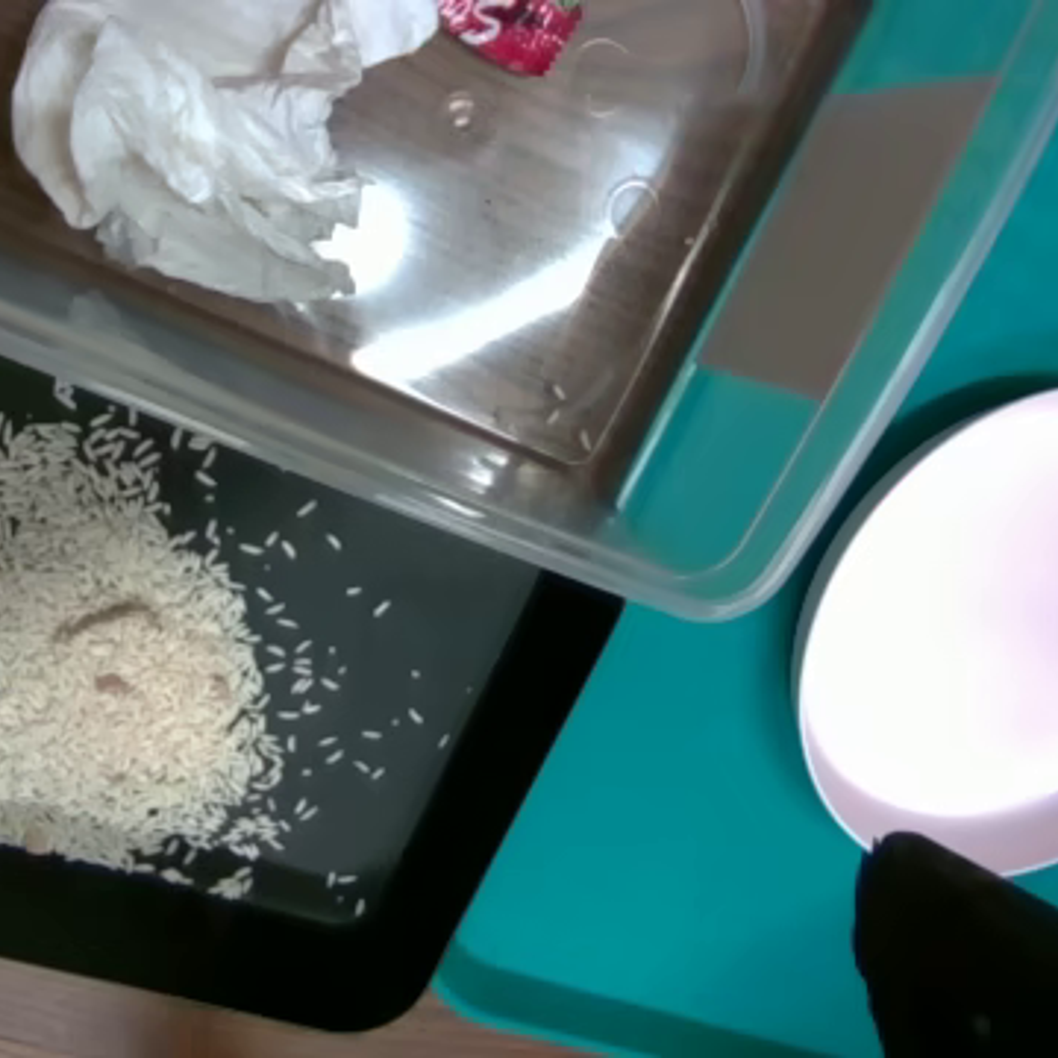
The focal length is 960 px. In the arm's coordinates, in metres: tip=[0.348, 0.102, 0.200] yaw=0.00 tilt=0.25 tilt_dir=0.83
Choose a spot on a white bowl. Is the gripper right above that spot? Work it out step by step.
White bowl: pixel (1038, 615)
Going straight down, the gripper lands at: (288, 464)
Offset right in the image: about 0.273 m
Offset up in the image: about -0.063 m
Image right, in the arm's axes = (cos(yaw), sin(yaw)) = (cos(0.00), sin(0.00)) = (1.000, 0.000)
Image up, in the arm's axes = (-sin(yaw), cos(yaw)) = (0.000, 1.000)
Move = offset right * image right + offset up * image up = 0.273 * (1.000, 0.000) + (-0.063) * (0.000, 1.000) = (0.273, -0.063) m
Goal = tip + move = (0.348, 0.102) + (0.273, -0.063) = (0.621, 0.039) m
Distance to move = sqrt(0.273^2 + (-0.063)^2) = 0.280 m
Lined up (within 0.02 m)? 0.280 >= 0.02, so no
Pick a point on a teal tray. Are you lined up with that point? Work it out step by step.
Teal tray: pixel (659, 915)
Going straight down, the gripper lands at: (288, 464)
Offset right in the image: about 0.137 m
Offset up in the image: about -0.180 m
Image right, in the arm's axes = (cos(yaw), sin(yaw)) = (cos(0.00), sin(0.00)) = (1.000, 0.000)
Image up, in the arm's axes = (-sin(yaw), cos(yaw)) = (0.000, 1.000)
Move = offset right * image right + offset up * image up = 0.137 * (1.000, 0.000) + (-0.180) * (0.000, 1.000) = (0.137, -0.180) m
Goal = tip + move = (0.348, 0.102) + (0.137, -0.180) = (0.485, -0.078) m
Distance to move = sqrt(0.137^2 + (-0.180)^2) = 0.226 m
Lined up (within 0.02 m)? 0.226 >= 0.02, so no
